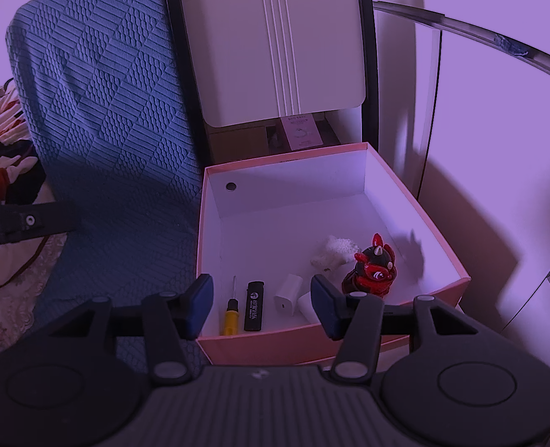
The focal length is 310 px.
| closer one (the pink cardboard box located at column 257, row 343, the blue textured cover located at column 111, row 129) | the pink cardboard box |
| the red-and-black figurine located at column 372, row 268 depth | 0.38 m |
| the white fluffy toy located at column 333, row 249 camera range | 0.44 m |
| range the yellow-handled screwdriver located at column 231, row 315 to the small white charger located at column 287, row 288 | 0.09 m |
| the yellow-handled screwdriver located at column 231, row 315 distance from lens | 0.42 m |
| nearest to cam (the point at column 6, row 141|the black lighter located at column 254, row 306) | the black lighter located at column 254, row 306 |
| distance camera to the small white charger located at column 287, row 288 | 0.42 m |
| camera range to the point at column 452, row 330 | 0.07 m |
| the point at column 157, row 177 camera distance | 0.58 m |
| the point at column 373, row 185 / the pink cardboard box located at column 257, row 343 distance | 0.38 m |
